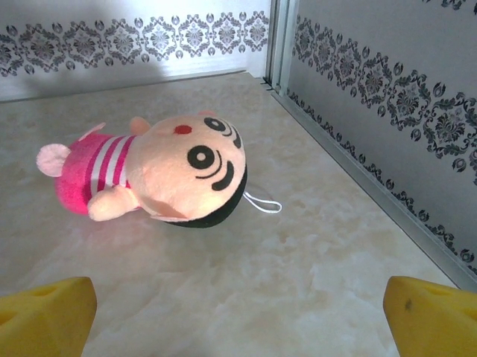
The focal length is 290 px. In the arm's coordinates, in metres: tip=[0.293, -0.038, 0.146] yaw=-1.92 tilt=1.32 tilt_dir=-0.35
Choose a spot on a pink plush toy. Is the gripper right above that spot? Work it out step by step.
Pink plush toy: at (156, 175)
Spot straight below the gripper: below the picture
Error right in the picture ≈ -0.065 m
Error up in the picture ≈ 0.131 m
Picture right, in the arm's axes = (cos(yaw), sin(yaw)) = (cos(-1.92), sin(-1.92)) = (-0.342, -0.940)
Picture up, in the arm's axes = (-sin(yaw), cos(yaw)) = (0.940, -0.342)
Move = error right × picture right + error up × picture up = -0.065 × (-0.342, -0.940) + 0.131 × (0.940, -0.342) = (0.145, 0.016) m
Goal = tip + move = (0.293, -0.038) + (0.145, 0.016) = (0.438, -0.022) m
Length of the move = √(0.145² + 0.016²) = 0.146 m
Lined up (within 0.02 m)? 0.146 ≥ 0.02, so no
